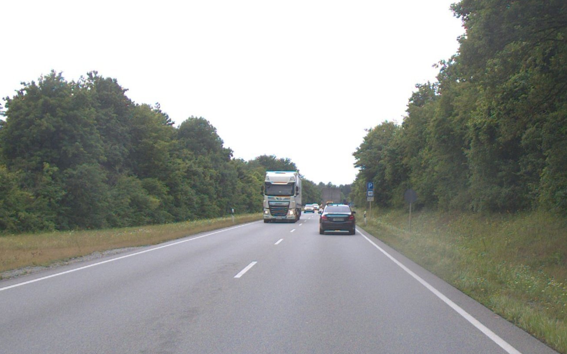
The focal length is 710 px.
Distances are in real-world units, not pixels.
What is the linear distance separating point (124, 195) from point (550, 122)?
43596 mm

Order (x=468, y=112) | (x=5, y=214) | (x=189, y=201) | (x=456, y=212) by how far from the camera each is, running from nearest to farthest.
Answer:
(x=468, y=112) → (x=456, y=212) → (x=5, y=214) → (x=189, y=201)

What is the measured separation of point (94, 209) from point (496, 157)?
36852mm

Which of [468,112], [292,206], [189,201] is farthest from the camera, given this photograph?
[189,201]

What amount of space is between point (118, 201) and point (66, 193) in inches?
385

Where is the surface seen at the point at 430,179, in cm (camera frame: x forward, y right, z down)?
(4767, 1006, 17)

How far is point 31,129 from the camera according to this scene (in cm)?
5324

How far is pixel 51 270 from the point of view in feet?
53.6

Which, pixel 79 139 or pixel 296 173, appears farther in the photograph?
pixel 296 173

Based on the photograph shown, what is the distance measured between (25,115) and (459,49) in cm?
4021

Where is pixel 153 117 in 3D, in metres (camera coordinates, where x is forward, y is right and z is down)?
(72.75, -13.08, -5.75)

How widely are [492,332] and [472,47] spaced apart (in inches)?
434

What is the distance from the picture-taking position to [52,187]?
49.5 meters

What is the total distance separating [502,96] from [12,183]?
1168 inches

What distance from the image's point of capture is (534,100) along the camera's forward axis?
20992 mm

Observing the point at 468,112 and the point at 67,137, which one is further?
the point at 67,137

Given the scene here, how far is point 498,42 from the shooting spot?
19266 mm

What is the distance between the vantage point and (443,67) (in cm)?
4184

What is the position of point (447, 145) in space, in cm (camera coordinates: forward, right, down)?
(3805, 896, -167)

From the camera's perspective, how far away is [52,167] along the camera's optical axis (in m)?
50.9

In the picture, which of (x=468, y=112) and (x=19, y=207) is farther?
(x=19, y=207)

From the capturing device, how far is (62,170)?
52255 millimetres

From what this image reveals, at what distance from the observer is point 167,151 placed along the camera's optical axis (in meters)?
72.4
